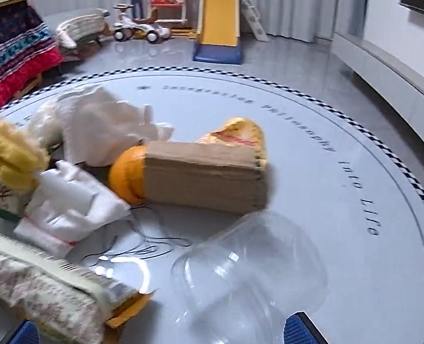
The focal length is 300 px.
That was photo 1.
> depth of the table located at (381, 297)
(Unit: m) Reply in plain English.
About 0.22 m.
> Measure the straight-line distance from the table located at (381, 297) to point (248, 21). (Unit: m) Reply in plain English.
They're about 3.16 m apart.
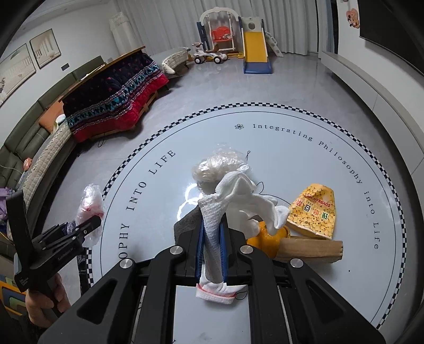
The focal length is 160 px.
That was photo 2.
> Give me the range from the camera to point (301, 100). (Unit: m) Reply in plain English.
The depth is 1.18 m.
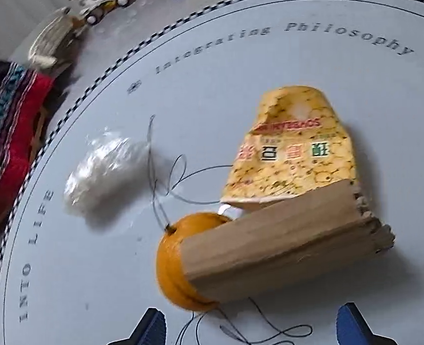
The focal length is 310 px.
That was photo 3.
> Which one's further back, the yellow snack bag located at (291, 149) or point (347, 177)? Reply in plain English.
I'd go with the yellow snack bag located at (291, 149).
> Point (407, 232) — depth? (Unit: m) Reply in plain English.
Somewhere near 0.16 m.
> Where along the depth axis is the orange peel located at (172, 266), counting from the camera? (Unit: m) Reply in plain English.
0.17 m from the camera.
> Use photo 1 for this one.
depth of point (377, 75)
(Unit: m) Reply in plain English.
Point (377, 75) sits about 1.56 m away.
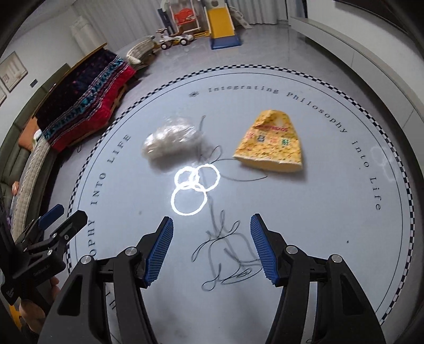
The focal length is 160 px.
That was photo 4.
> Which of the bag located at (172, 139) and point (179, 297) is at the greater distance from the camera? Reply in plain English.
the bag located at (172, 139)
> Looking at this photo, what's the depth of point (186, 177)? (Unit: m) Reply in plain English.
Depth: 0.25 m.
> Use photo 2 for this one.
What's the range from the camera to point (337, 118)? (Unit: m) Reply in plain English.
It's 0.99 m away.
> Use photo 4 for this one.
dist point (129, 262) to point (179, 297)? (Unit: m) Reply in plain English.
Estimated: 0.16 m.
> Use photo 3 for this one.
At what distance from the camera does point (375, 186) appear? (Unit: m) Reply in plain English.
It's 0.18 m away.
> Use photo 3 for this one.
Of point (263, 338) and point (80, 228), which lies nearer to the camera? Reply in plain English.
Point (263, 338) is nearer.
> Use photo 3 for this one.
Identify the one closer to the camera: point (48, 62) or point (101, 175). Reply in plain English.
Pretty sure it's point (101, 175).
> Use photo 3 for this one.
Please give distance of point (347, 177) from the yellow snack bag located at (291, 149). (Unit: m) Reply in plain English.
Roughly 0.05 m.
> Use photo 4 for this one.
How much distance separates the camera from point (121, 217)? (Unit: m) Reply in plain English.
Roughly 0.25 m from the viewpoint.
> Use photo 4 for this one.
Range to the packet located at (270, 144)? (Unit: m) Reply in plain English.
Approximately 0.22 m.
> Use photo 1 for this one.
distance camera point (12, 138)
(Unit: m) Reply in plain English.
Point (12, 138) sits about 0.22 m away.
